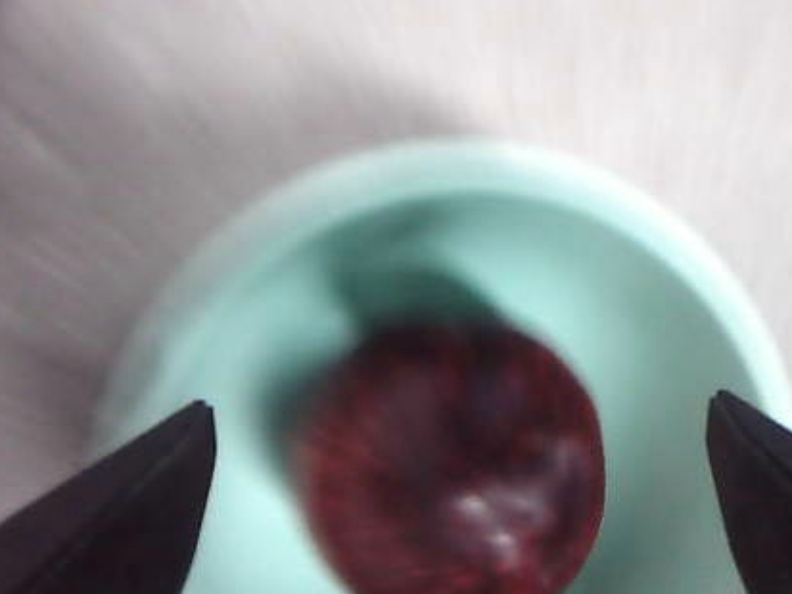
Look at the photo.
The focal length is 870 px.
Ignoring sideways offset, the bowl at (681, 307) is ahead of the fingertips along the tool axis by 4.5 cm.
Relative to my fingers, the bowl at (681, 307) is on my right.
